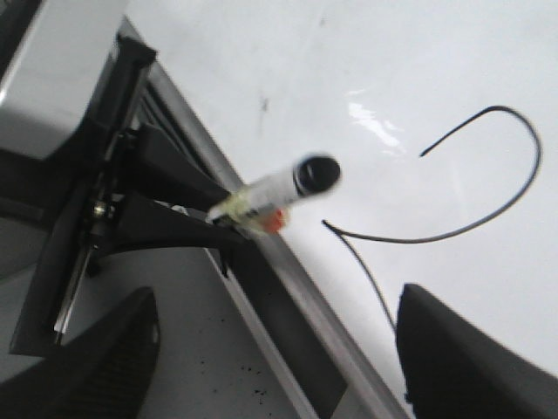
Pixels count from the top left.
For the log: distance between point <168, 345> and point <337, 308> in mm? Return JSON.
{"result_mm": 995}
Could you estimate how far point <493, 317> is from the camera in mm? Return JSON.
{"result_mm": 224}
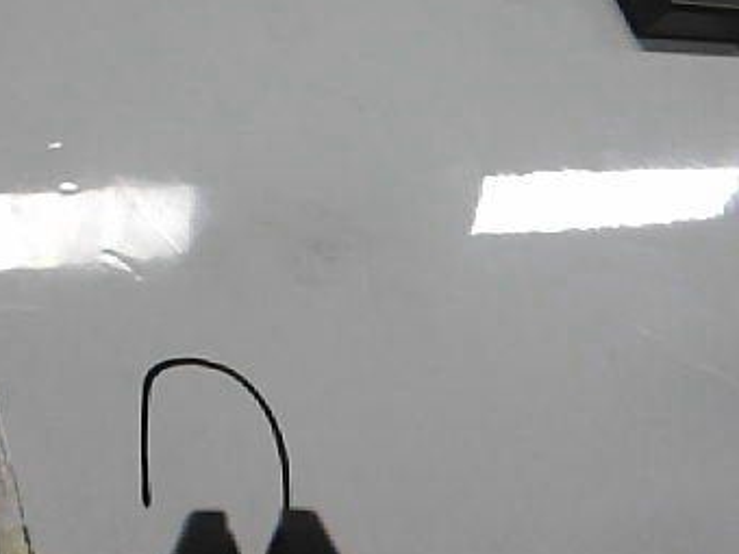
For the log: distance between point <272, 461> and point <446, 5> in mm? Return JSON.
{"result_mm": 276}
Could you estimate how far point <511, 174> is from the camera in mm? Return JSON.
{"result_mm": 507}
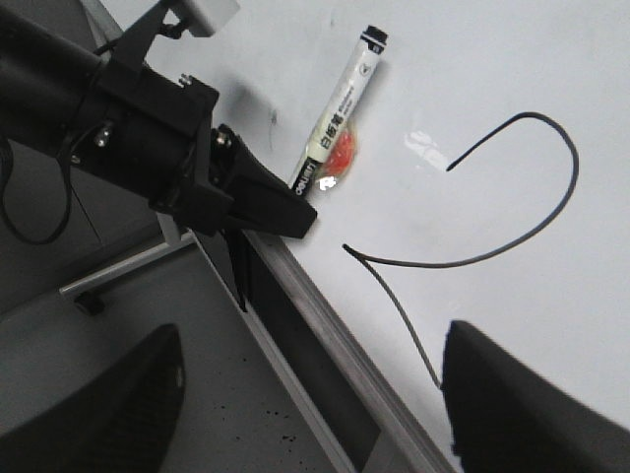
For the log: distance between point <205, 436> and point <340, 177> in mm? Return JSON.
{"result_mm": 970}
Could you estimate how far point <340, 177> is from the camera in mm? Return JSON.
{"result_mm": 305}
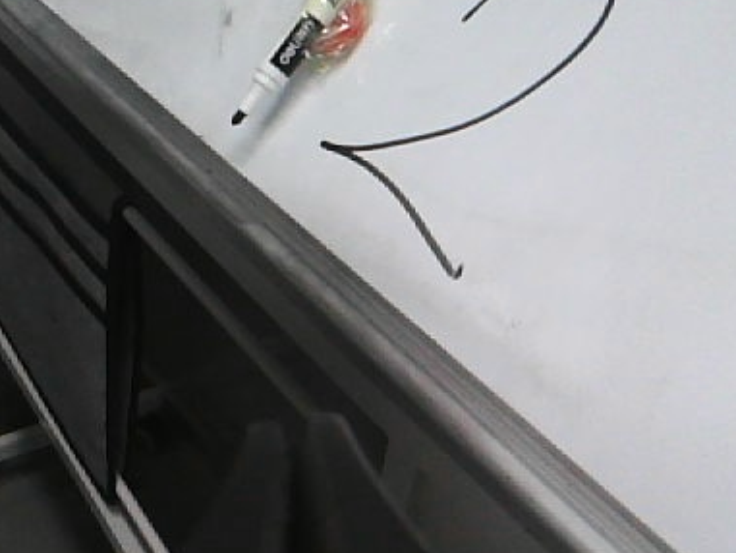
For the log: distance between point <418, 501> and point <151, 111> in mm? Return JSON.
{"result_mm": 236}
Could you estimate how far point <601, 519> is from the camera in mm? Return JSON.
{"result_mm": 287}
